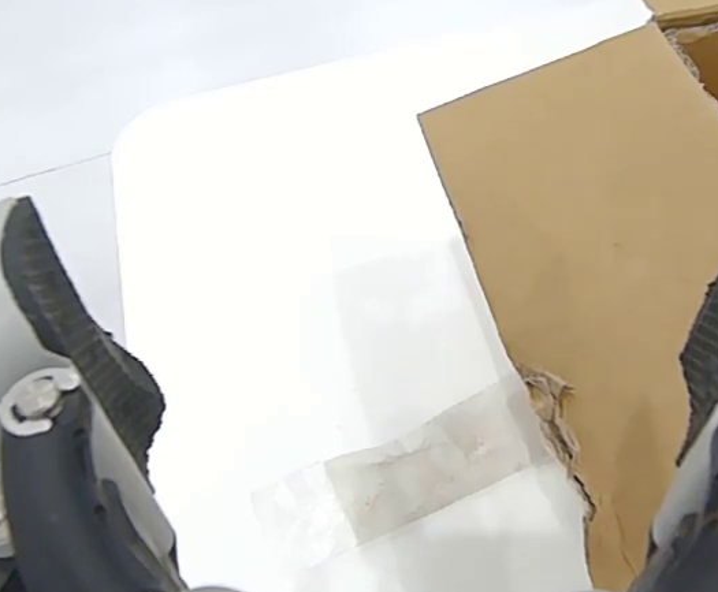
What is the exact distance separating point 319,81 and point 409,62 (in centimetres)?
7.4

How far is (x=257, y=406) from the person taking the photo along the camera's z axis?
0.38m

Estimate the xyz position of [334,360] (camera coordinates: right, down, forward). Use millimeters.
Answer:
(-14, 37, 395)

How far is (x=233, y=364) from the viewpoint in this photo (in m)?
0.40

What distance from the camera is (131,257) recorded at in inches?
17.30

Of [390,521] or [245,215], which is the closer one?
[390,521]

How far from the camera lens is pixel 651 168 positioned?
256mm

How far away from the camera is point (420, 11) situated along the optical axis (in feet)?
4.84

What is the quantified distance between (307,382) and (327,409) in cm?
2.1

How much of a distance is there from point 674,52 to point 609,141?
57mm

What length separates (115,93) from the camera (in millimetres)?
1411

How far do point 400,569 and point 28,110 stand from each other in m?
1.41

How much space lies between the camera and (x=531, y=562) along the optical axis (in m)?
0.33

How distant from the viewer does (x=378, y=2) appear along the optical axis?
1504 millimetres

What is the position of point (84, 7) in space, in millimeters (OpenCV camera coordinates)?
(-683, -710, 1570)

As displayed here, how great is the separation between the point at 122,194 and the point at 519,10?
1279 mm

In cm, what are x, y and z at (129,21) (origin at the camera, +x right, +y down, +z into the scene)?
(-55.6, -65.9, 153.3)

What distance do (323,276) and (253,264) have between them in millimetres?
47

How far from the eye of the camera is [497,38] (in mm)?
515
